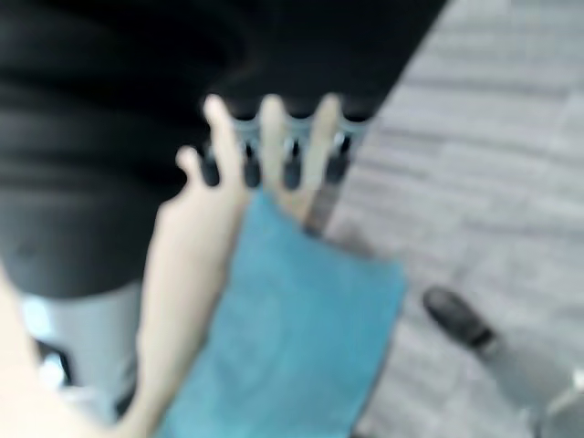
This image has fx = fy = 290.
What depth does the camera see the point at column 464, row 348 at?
52.7cm

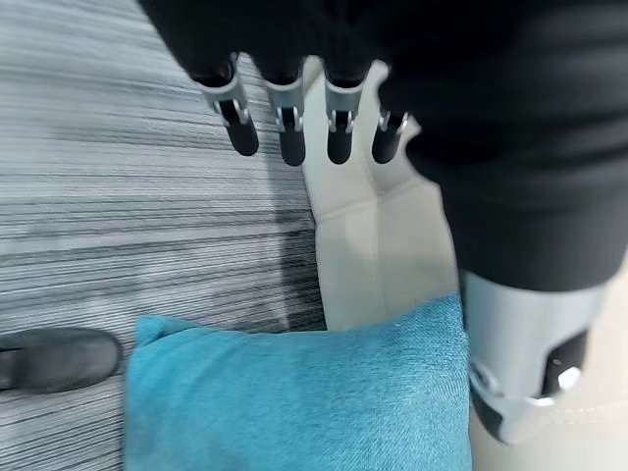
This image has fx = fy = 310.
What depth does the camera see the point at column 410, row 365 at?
20.8cm

